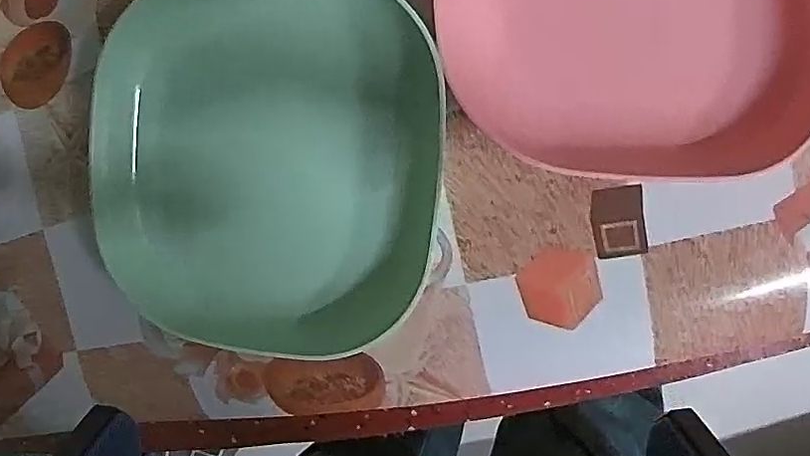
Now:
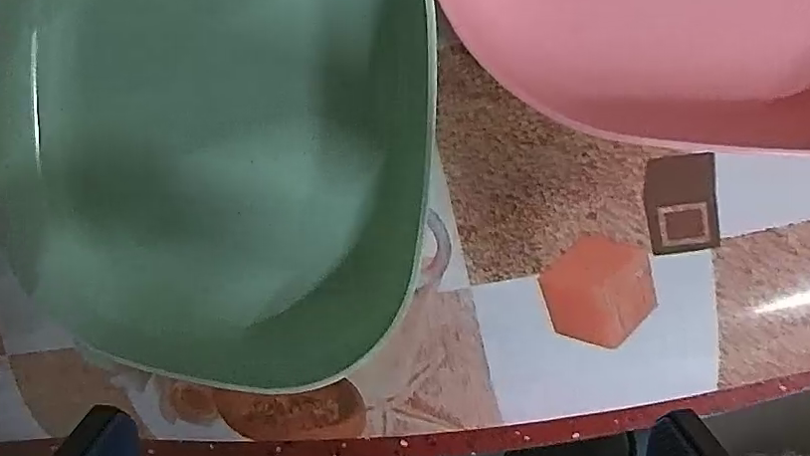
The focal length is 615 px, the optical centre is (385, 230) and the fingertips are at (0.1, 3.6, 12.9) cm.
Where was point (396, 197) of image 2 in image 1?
[414, 219]
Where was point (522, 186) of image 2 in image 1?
[503, 210]
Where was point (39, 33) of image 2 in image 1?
[141, 88]
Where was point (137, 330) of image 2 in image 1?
[210, 319]
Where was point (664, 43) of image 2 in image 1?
[604, 106]
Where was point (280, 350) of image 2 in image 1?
[322, 332]
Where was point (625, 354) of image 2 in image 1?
[580, 334]
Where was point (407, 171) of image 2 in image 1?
[422, 200]
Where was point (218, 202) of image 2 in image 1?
[277, 222]
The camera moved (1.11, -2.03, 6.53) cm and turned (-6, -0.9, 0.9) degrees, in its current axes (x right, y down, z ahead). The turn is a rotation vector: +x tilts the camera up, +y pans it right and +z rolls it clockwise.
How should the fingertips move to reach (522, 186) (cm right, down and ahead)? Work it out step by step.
Same point in image 1: (503, 210)
Lens distortion: small
Without the rotation = (503, 210) rotated by (6, 0.9, -0.9) degrees = (513, 143)
Disparity in y = 143 − 186 = -43 px
Pixels from centre = 143 − 230 = -87 px
Depth = (focal length × move down − pixels from centre × move ahead) / disparity = (615 × (-2.03) − (-87) × 6.53) / (-43) = (-1248.45 − (-568.11)) / (-43) = -680.34 / (-43) = 15.8 cm
Right of the camera = (x − centre x) × depth / focal length = (522 − 385) × 15.8 / 615 = 3.5 cm
Down from the camera = (y − centre y) × depth / focal length = (186 − 230) × 15.8 / 615 = -1.1 cm
Offset = (right, down, depth) − fingertips = (3.5, -1.1, 15.8) − (0.1, 3.6, 12.9) = (3.4, -4.7, 2.9) cm
Is that point where the fingertips would close? no
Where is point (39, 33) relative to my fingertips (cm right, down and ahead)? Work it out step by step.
Same point in image 1: (141, 88)
Lens distortion: too large to triangulate
Estimated depth ≈ 17.5 cm
Right of the camera ≈ -11.6 cm
Down from the camera ≈ -6.6 cm
Offset = (right, down, depth) − fingertips = (-11.6, -6.6, 17.5) − (0.1, 3.6, 12.9) = (-11.7, -10.2, 4.6) cm
Is that point where the fingertips would close? no
